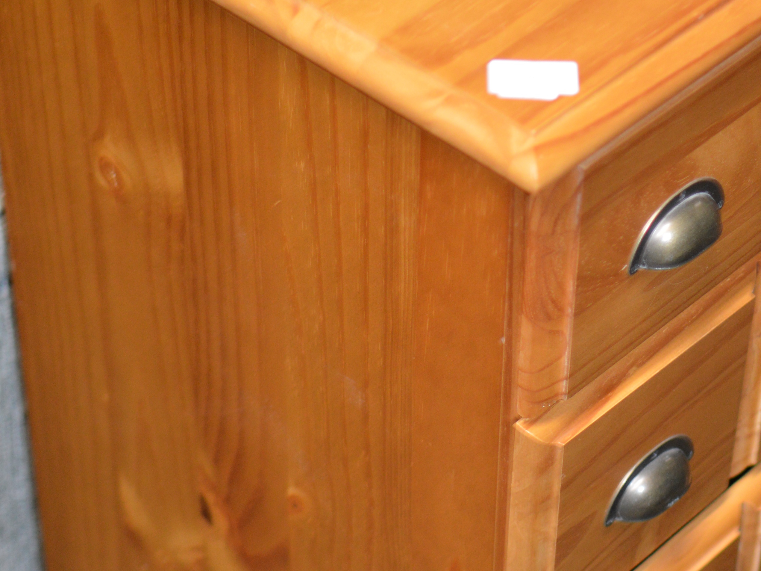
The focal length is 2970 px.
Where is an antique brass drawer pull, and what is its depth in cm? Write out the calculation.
Position in the image: (680, 228)
Edge pixels: (631, 273), (720, 186)
Span in pixels = sqrt((720 - 631)^2 + (273 - 186)^2) = 124 px
Real span ≈ 7.0 cm
Distance from the camera = focal length * real span / span in pixels = 2970 * 7.0 / 124 = 167.7 cm
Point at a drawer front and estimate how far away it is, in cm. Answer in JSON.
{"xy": [649, 186], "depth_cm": 165.3}
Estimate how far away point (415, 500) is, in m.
1.78
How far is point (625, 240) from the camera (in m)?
1.66
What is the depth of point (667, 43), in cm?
159.3
